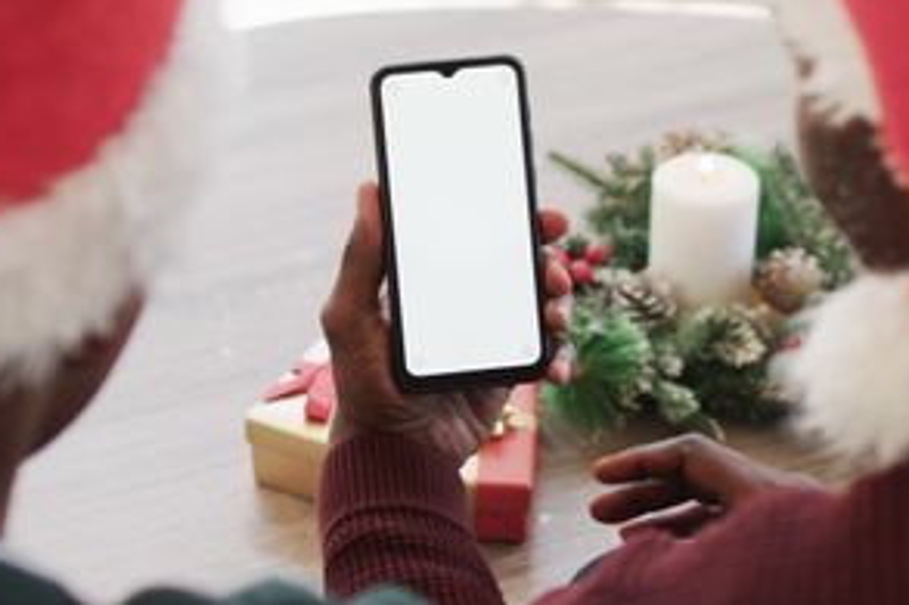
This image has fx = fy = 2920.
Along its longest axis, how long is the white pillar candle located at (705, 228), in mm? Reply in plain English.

A ruler laid along the white pillar candle located at (705, 228) would read about 82 millimetres.

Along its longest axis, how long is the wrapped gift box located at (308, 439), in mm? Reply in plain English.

A ruler laid along the wrapped gift box located at (308, 439) would read about 150 millimetres.

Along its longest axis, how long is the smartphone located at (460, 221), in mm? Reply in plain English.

A ruler laid along the smartphone located at (460, 221) would read about 166 millimetres.

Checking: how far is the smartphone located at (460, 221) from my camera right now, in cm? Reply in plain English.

The camera is separated from the smartphone located at (460, 221) by 149.4 centimetres.

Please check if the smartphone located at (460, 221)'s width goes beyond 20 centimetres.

no

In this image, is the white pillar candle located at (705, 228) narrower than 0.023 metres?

no

